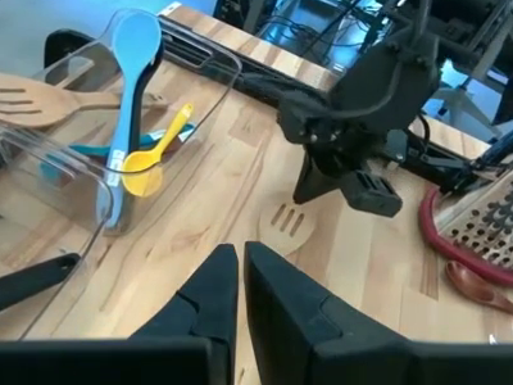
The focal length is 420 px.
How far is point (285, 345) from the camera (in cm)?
7.1
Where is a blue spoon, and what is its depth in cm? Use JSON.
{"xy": [135, 39], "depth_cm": 48.9}
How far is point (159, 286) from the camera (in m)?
0.393
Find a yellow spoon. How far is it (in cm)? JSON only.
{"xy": [141, 184], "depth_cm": 41.2}
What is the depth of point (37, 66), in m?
1.902
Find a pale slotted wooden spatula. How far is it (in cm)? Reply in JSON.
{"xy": [286, 225], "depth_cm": 48.5}
